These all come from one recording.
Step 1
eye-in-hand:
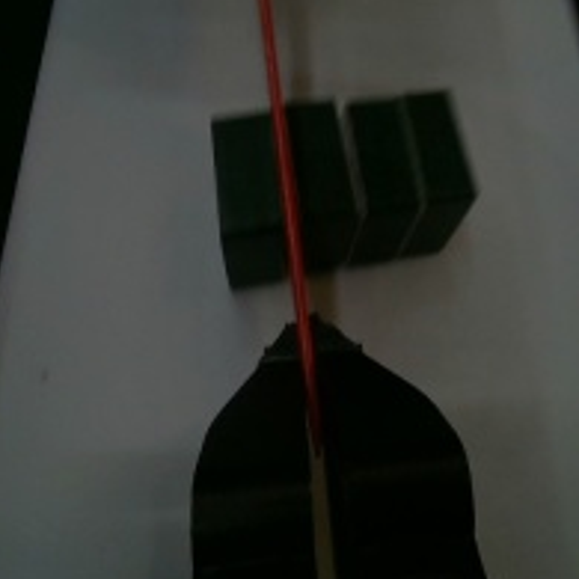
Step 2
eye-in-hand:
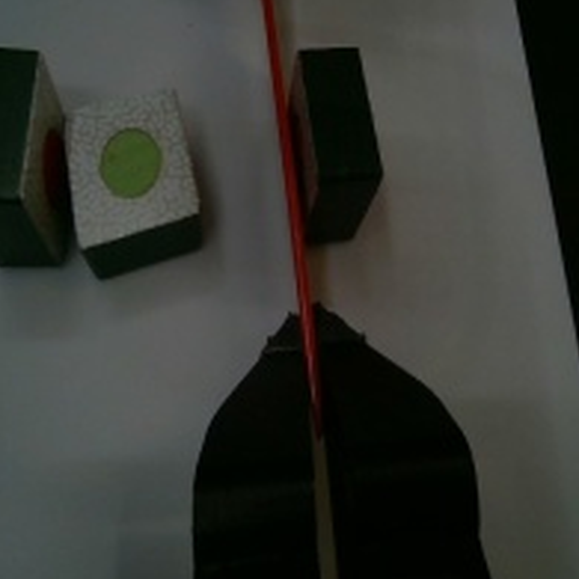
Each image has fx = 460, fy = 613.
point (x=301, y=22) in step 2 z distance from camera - 15.4 centimetres.
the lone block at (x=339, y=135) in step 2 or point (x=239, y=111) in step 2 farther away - Point (x=239, y=111) in step 2.
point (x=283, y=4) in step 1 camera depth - 19.5 centimetres.
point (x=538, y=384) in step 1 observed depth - 15.3 centimetres.
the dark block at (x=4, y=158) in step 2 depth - 10.4 centimetres.
